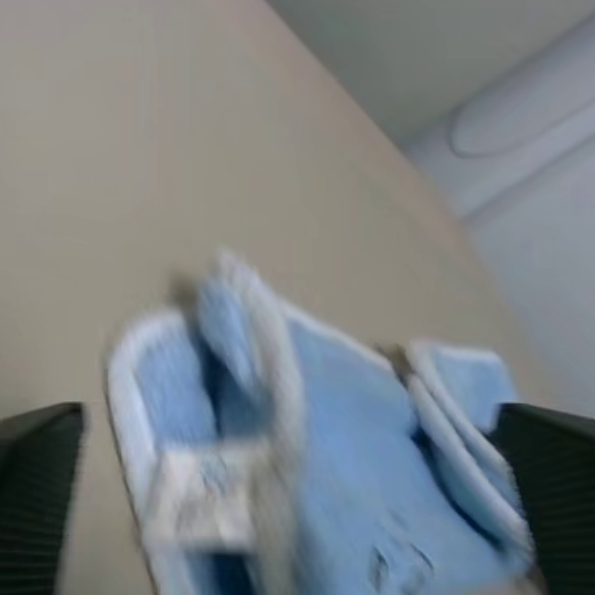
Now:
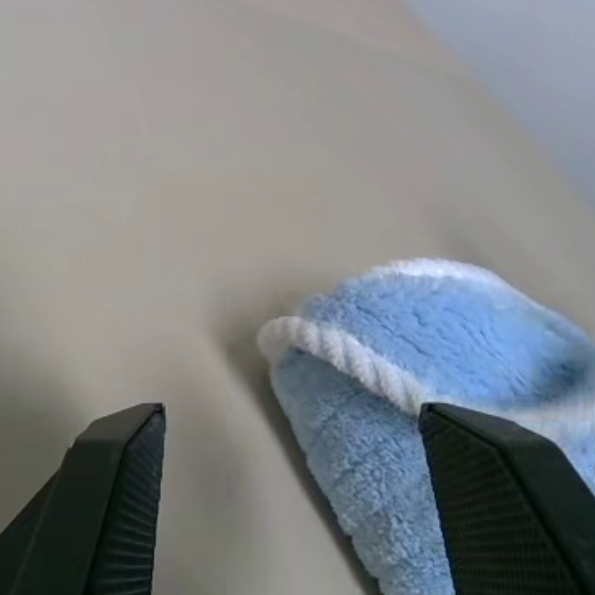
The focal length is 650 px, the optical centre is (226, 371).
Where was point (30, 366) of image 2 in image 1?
[142, 185]
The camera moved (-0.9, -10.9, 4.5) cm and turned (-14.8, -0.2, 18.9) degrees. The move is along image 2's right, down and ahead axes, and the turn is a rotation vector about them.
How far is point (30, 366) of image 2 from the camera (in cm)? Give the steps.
Same point in image 1: (142, 185)
Lens distortion: small
Without the rotation = (142, 185) rotated by (14.8, 0.2, -18.9) degrees = (44, 31)
Shift in y = 31 - 366 = -335 px
Pixels from centre = 31 - 371 = -340 px
Depth = (focal length × move down - pixels from centre × move ahead) / shift = (650 × (-10.9) - (-340) × 4.5) / (-335) = (-7085 - (-1530)) / (-335) = -5555 / (-335) = 16.6 cm
